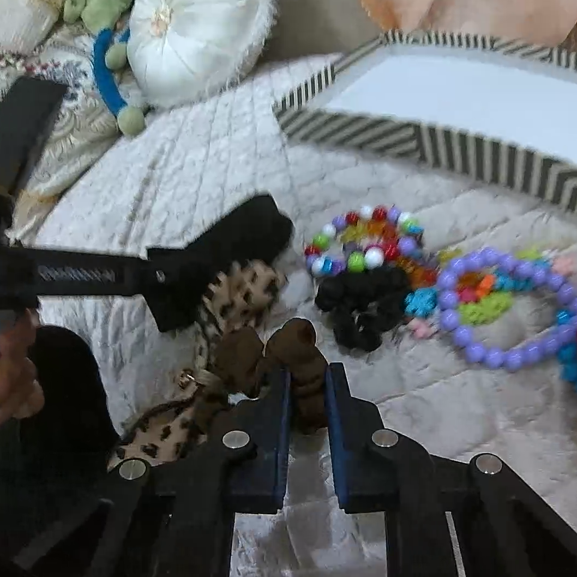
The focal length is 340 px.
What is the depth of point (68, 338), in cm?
20.4
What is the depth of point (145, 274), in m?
0.158
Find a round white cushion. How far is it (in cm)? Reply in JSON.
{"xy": [202, 15], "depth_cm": 38.0}
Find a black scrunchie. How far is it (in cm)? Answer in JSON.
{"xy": [366, 304], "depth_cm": 14.4}
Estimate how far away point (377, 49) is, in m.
0.309
